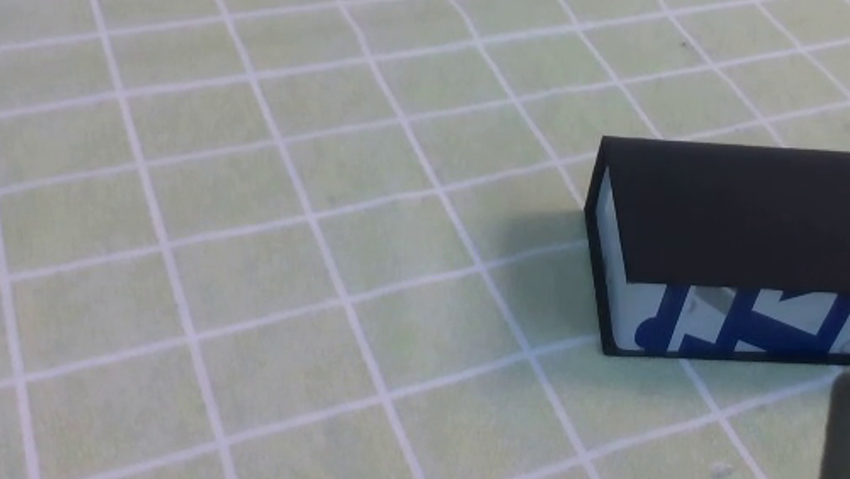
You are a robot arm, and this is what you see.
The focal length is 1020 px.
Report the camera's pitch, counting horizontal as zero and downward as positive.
46 deg
